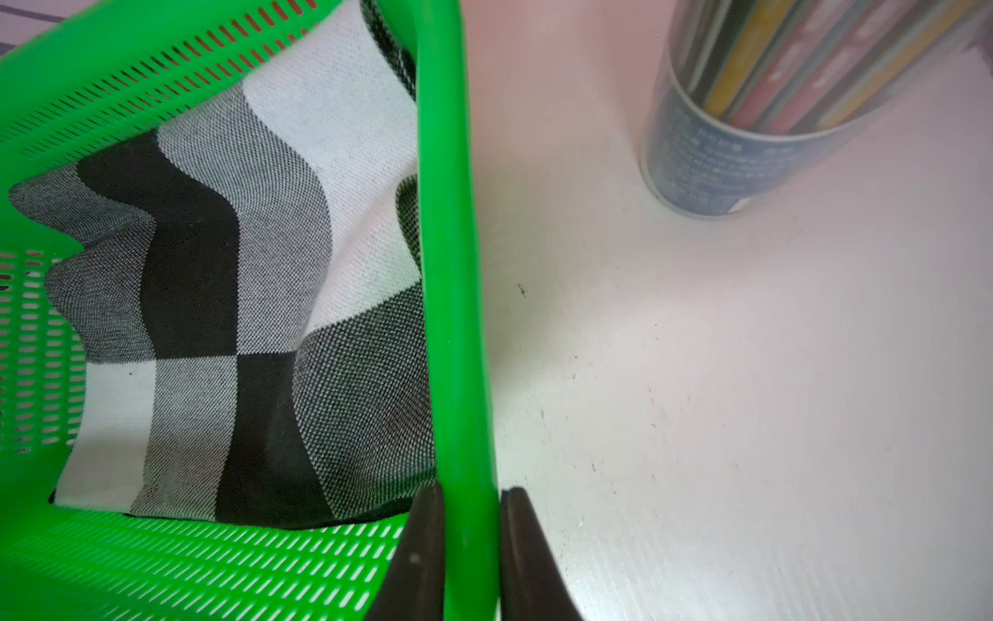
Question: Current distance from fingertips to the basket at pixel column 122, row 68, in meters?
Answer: about 0.248 meters

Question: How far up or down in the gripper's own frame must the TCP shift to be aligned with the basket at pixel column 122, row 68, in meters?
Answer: up 0.111 meters

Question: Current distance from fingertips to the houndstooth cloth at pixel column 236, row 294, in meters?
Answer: about 0.196 meters

